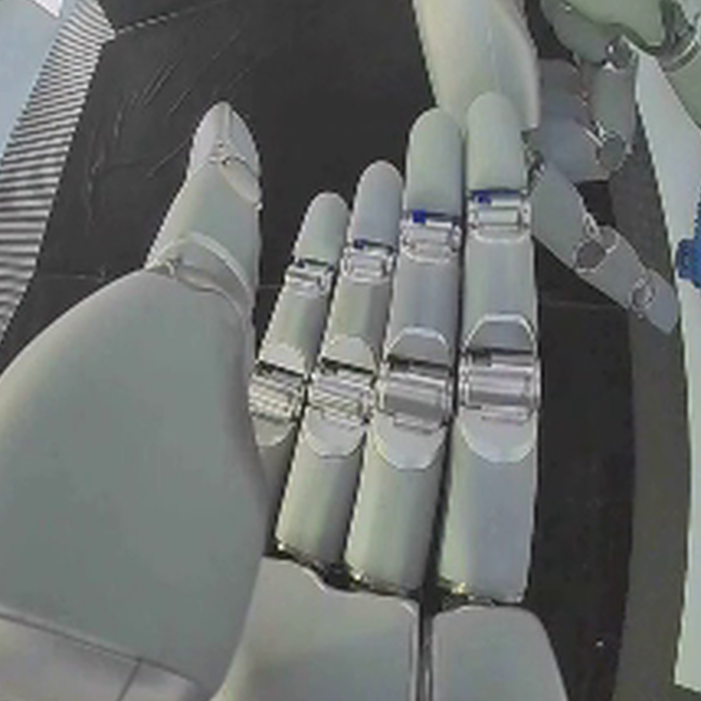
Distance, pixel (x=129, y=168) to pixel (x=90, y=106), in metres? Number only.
0.351
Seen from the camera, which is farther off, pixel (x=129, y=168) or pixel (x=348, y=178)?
pixel (x=129, y=168)
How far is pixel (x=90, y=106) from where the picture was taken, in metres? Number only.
1.123
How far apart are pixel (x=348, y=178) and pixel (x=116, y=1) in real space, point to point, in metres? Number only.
1.005
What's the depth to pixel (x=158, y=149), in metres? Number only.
1.000
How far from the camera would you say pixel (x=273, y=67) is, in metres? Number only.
0.995
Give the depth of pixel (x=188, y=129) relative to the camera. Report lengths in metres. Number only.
0.979
